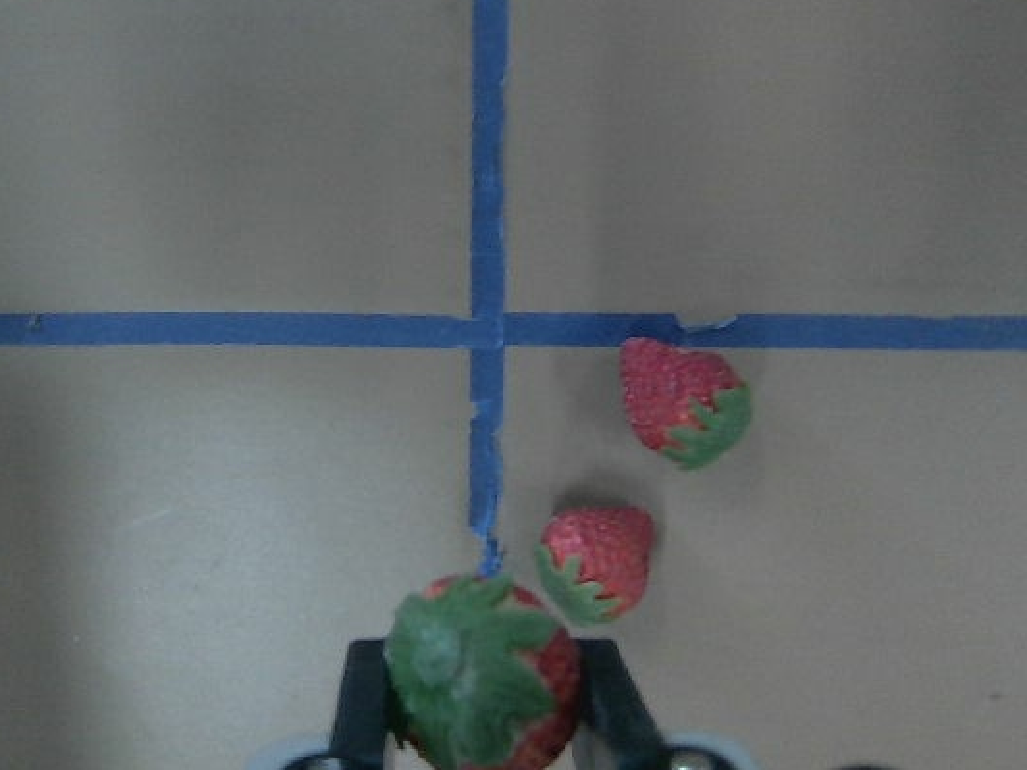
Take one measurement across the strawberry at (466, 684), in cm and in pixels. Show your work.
Actual span: about 2.9 cm
Edges: (392, 684), (579, 684)
Span in pixels = 579 - 392 = 187 px
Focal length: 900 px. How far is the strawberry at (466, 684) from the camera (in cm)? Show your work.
Depth = focal length * actual span / span in pixels = 900 * 2.9 / 187 = 14.0 cm
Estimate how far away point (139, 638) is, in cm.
28.4
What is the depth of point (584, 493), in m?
0.264
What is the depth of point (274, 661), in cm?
28.0
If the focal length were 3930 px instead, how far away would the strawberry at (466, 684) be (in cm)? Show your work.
Depth = focal length * actual span / span in pixels = 3930 * 2.9 / 187 = 60.9 cm
